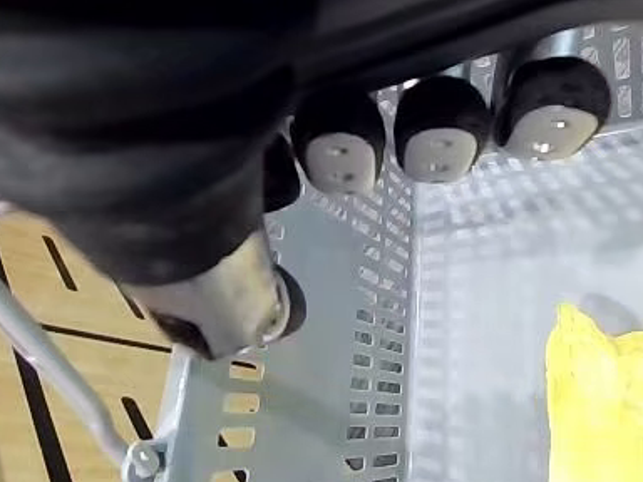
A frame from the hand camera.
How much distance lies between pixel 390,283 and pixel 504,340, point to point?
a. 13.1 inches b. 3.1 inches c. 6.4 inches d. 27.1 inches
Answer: b. 3.1 inches
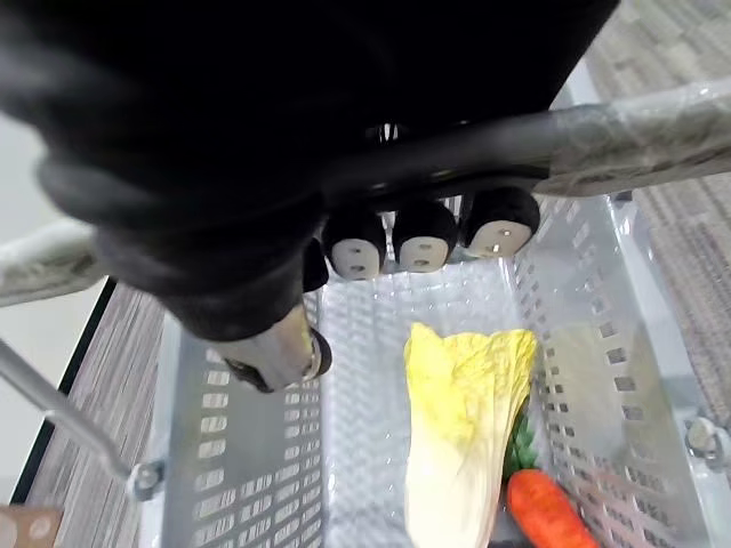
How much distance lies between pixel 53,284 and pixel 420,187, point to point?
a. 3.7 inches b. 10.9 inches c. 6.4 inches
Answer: a. 3.7 inches
